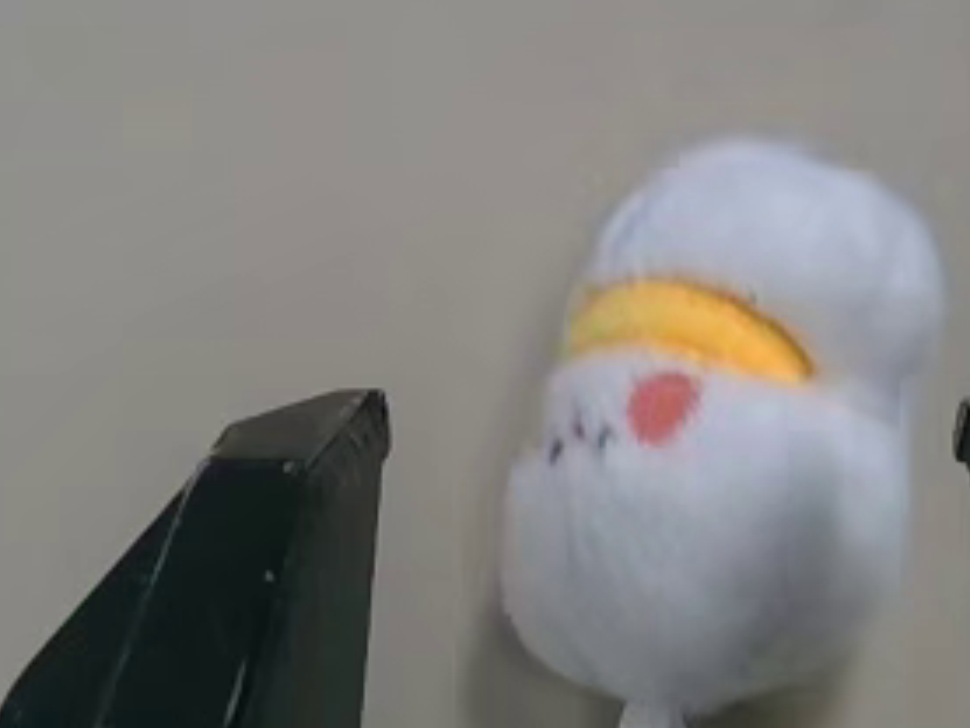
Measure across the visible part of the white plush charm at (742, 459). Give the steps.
Real size ≈ 3.8 cm
Endpoints: (542, 430), (909, 485)
Size in pixels = √((909 - 542)² + (485 - 430)²) = 371 px
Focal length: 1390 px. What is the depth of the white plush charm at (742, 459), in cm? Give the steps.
Depth = focal length · real size / size in pixels = 1390 · 3.8 / 371 = 14.2 cm
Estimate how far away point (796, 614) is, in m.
0.132
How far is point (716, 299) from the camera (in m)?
0.147
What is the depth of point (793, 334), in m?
0.145
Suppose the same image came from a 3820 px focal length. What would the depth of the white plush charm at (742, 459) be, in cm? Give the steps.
Depth = focal length · real size / size in pixels = 3820 · 3.8 / 371 = 39.1 cm
